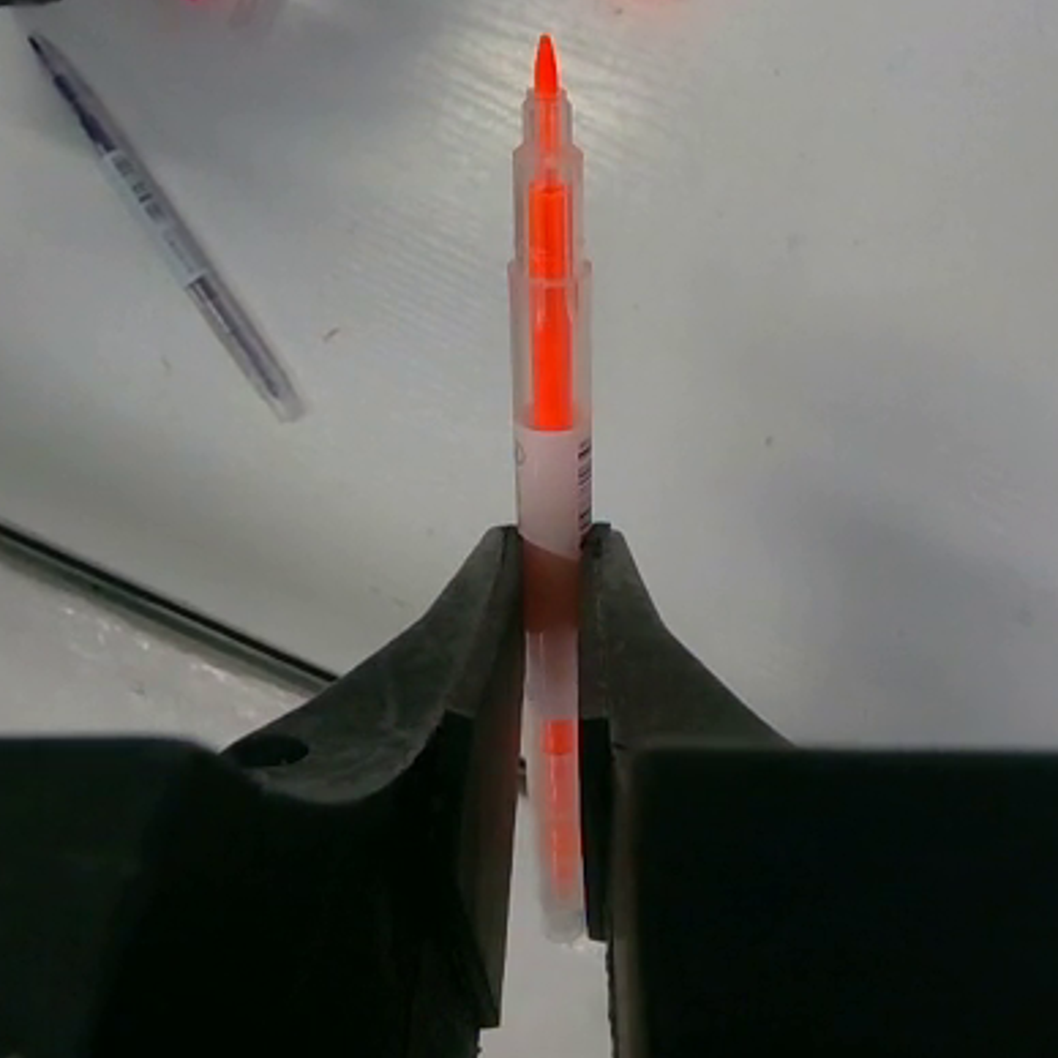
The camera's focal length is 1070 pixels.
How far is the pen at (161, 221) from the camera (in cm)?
33.9
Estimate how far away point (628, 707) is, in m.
0.09
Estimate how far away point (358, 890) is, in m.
0.05
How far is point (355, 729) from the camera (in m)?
0.08
